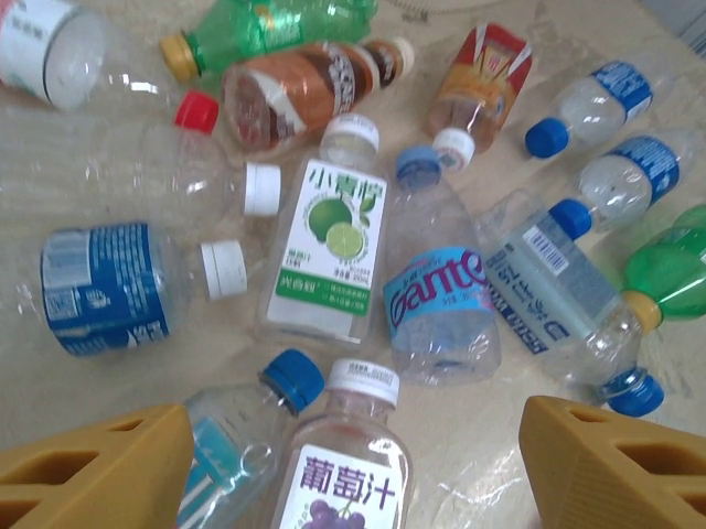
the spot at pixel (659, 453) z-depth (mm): 70
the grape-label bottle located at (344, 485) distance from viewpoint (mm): 203
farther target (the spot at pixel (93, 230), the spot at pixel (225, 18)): spot at pixel (225, 18)
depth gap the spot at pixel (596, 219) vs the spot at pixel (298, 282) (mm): 86
